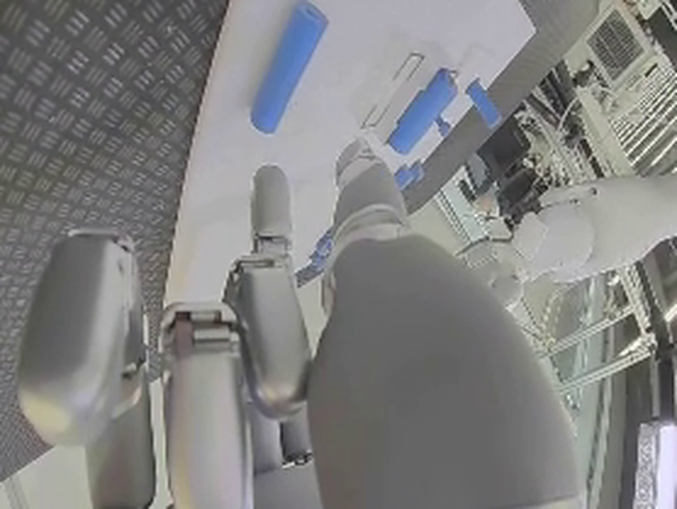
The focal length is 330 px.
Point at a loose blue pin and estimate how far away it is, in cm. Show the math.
Position in the image: (288, 66)
Edge pixels: (258, 128), (314, 6)
Span in pixels = sqrt((314 - 258)^2 + (128 - 6)^2) = 134 px
True span: about 5.6 cm
Depth = focal length * true span / span in pixels = 330 * 5.6 / 134 = 13.8 cm
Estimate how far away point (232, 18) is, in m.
0.116
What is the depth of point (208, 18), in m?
0.111
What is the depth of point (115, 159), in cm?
12.8
